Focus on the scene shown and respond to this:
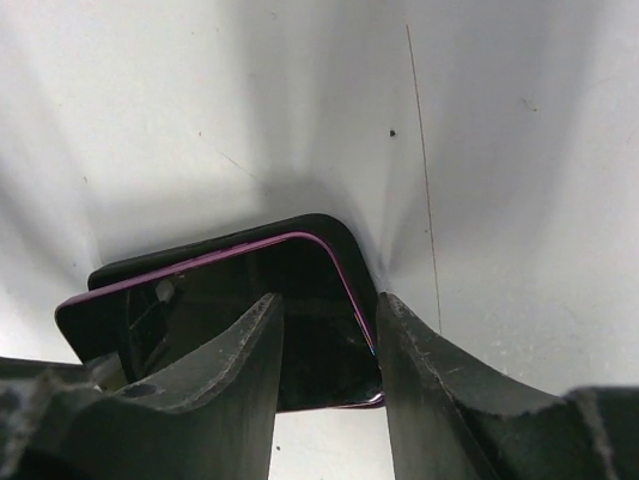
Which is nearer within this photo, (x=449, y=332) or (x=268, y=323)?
(x=268, y=323)

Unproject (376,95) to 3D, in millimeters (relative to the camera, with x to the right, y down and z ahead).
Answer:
(16, -40, 130)

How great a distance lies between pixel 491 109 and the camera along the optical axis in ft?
0.384

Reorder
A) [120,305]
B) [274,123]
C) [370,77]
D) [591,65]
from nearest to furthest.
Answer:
[591,65] < [370,77] < [274,123] < [120,305]

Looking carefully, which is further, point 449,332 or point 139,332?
point 139,332

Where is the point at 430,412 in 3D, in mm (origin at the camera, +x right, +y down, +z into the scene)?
(17, 26, 69)

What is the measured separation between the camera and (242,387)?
0.274ft

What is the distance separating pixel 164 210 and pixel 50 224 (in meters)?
0.090

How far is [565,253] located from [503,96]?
0.149 ft

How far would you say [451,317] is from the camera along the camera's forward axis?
0.151 metres

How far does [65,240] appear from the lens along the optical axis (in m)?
0.246

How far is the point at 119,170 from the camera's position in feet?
0.652

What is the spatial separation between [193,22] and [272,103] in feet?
0.117

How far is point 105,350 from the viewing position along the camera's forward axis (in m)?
0.220

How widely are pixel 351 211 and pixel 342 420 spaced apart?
0.102 m

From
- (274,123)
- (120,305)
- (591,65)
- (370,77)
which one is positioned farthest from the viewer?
(120,305)

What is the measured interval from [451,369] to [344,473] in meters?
0.164

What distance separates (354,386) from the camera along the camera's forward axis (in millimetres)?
173

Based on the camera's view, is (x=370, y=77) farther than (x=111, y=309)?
No

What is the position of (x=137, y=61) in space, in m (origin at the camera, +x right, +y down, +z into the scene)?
(-0.064, -0.063, 0.167)

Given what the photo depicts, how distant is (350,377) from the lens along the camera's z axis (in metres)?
0.173

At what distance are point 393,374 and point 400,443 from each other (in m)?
0.015

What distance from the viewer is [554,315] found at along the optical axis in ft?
0.437
